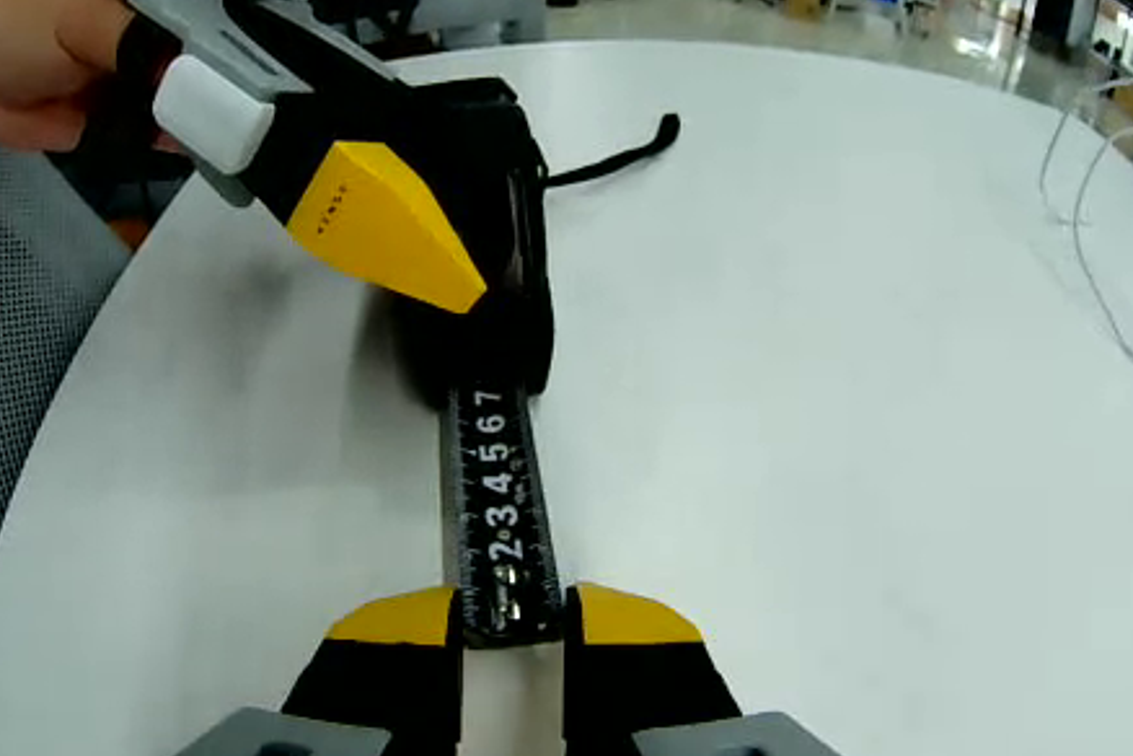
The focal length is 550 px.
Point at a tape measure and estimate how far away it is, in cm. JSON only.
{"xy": [500, 560], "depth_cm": 11.5}
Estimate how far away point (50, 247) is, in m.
0.22
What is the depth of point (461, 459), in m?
0.14
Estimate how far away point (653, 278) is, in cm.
21.7
